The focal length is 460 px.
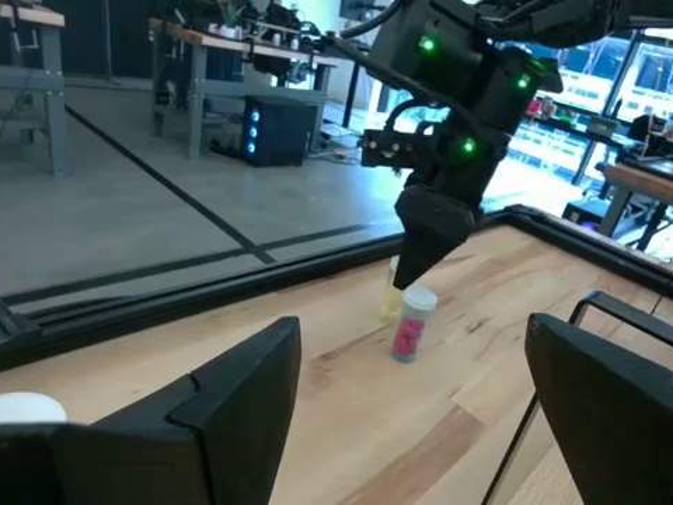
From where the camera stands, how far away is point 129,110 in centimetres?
393.2

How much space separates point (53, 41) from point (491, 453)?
8.269 feet

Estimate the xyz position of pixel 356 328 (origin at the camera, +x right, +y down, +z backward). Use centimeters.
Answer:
(2.0, 7.1, -42.1)

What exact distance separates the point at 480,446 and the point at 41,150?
3.122 meters

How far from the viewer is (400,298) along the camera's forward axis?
1.471 feet

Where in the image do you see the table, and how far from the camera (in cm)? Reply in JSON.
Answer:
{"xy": [340, 379], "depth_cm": 35.6}

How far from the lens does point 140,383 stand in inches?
12.57

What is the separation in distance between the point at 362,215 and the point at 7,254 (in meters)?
1.758

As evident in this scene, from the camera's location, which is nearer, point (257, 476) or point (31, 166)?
point (257, 476)

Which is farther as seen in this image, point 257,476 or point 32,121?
point 32,121

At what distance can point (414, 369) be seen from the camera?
382 mm

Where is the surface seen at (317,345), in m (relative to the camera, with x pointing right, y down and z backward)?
(-0.015, 0.080, -0.389)

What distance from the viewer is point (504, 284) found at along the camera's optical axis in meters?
0.567

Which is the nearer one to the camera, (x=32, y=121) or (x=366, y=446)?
(x=366, y=446)

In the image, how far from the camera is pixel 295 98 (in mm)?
3333

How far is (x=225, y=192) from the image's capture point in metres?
2.739

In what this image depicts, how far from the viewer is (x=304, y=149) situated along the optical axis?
3.430m

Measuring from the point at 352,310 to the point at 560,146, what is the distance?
3344 millimetres
